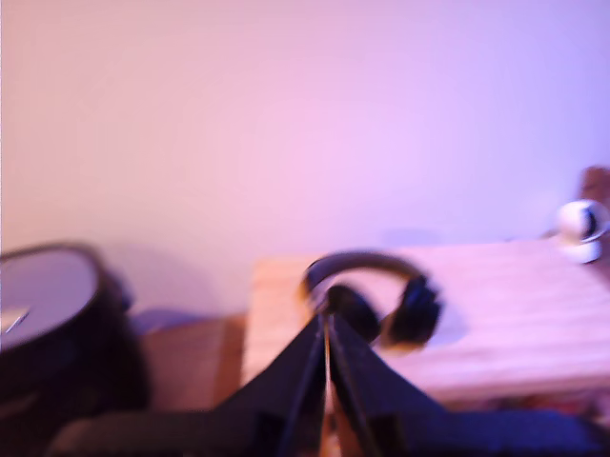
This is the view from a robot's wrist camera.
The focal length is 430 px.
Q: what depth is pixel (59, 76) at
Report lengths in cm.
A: 56.3
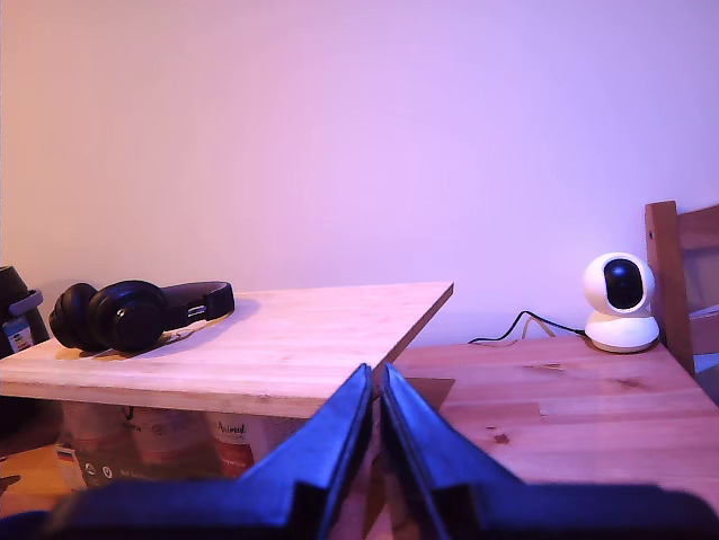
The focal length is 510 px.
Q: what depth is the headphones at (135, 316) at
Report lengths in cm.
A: 50.8
